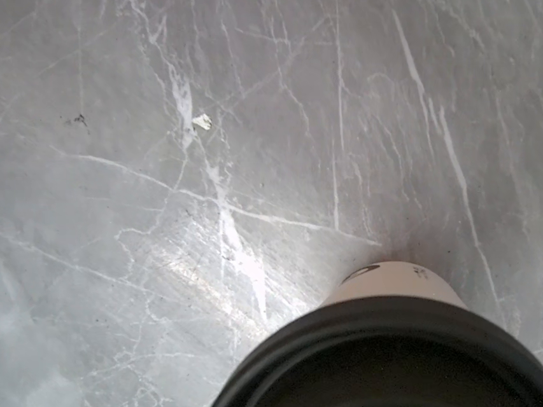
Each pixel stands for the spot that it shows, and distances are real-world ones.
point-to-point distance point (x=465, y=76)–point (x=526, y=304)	0.096m.
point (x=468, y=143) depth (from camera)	0.169m.
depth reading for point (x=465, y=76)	0.167m.
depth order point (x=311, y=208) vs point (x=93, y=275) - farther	Point (x=93, y=275).
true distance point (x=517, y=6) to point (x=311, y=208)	0.113m.
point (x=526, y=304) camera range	0.167m.
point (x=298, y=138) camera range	0.189m.
